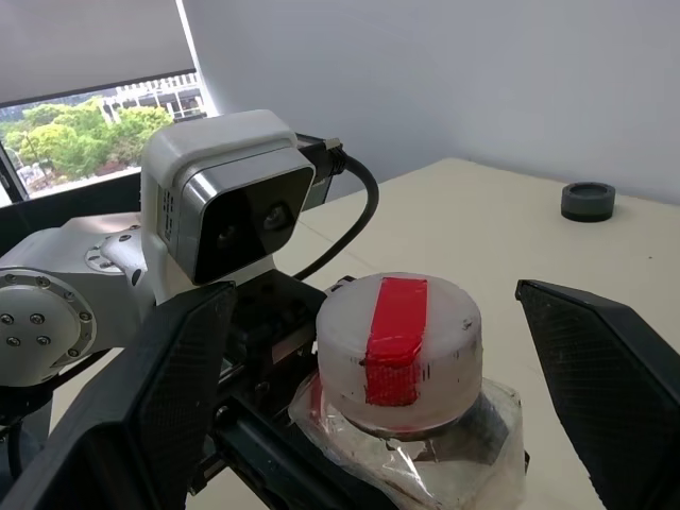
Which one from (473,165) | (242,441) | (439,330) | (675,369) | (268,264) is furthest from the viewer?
(473,165)

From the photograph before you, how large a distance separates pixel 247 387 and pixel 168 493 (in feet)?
0.247

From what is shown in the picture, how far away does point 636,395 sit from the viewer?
64 millimetres

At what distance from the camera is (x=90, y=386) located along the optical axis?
0.064 meters

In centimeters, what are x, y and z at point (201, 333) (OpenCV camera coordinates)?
(-2.5, 1.5, 7.9)

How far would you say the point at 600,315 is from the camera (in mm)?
74

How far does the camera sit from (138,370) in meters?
0.064

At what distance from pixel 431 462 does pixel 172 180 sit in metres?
0.097

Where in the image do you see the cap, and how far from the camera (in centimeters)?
(396,352), 8.5 centimeters

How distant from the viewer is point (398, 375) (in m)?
0.086

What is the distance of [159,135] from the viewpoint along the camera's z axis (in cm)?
11.6

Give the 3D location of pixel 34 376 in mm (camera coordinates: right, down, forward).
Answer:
(-146, 60, 204)

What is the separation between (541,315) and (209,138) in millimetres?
97

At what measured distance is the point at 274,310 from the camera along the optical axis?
0.483ft

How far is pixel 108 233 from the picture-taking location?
21.1cm

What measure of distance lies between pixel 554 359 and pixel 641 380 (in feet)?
0.078

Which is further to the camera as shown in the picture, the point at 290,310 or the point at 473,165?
the point at 473,165

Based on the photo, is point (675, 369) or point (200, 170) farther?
point (200, 170)
